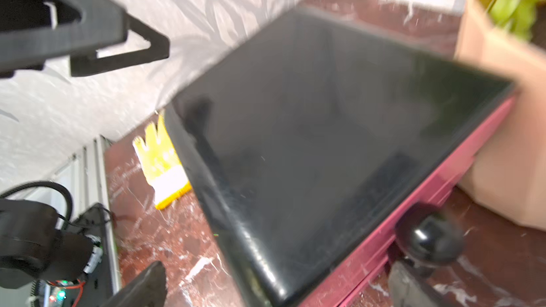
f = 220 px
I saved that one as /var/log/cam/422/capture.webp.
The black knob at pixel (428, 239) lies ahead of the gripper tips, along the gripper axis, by 16 mm.
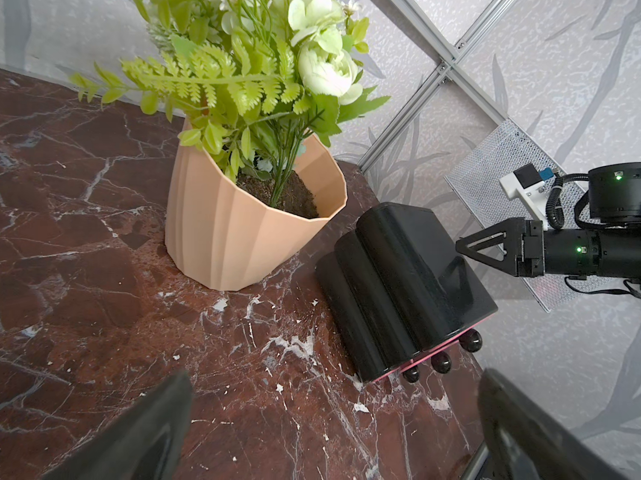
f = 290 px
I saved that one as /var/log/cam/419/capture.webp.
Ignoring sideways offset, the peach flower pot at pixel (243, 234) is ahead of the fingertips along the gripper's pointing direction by 189 mm.
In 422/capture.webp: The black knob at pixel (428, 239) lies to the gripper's right.
